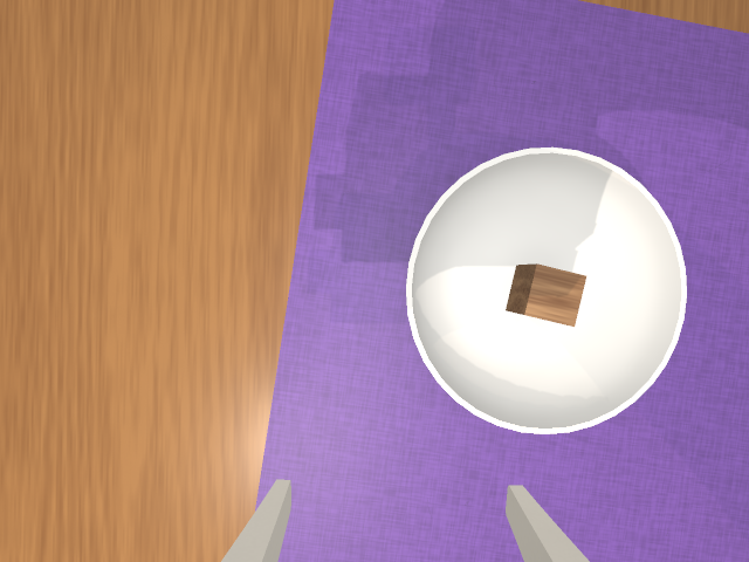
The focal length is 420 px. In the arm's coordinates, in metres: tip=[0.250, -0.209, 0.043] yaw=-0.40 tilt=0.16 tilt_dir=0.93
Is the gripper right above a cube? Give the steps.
Cube: at (545, 293)
Spot straight below the gripper: (375, 379)
Gap right in the image ≈ 0.091 m
Gap up in the image ≈ 0.058 m
Image right, in the arm's axes = (cos(yaw), sin(yaw)) = (cos(-0.40), sin(-0.40)) = (0.921, -0.389)
Image up, in the arm's axes = (-sin(yaw), cos(yaw)) = (0.389, 0.921)
Move = gap right × image right + gap up × image up = 0.091 × (0.921, -0.389) + 0.058 × (0.389, 0.921) = (0.106, 0.018) m
Goal = tip + move = (0.250, -0.209) + (0.106, 0.018) = (0.356, -0.191) m
Length of the move = √(0.106² + 0.018²) = 0.108 m
Lined up (within 0.02 m)? 0.108 ≥ 0.02, so no
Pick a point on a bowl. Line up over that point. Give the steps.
Bowl: at (563, 232)
Spot straight below the gripper: (375, 379)
Gap right in the image ≈ 0.113 m
Gap up in the image ≈ 0.095 m
Image right, in the arm's axes = (cos(yaw), sin(yaw)) = (cos(-0.40), sin(-0.40)) = (0.921, -0.389)
Image up, in the arm's axes = (-sin(yaw), cos(yaw)) = (0.389, 0.921)
Move = gap right × image right + gap up × image up = 0.113 × (0.921, -0.389) + 0.095 × (0.389, 0.921) = (0.141, 0.044) m
Goal = tip + move = (0.250, -0.209) + (0.141, 0.044) = (0.391, -0.165) m
Length of the move = √(0.141² + 0.044²) = 0.148 m
Already lined up (within 0.02 m)? 0.148 ≥ 0.02, so no
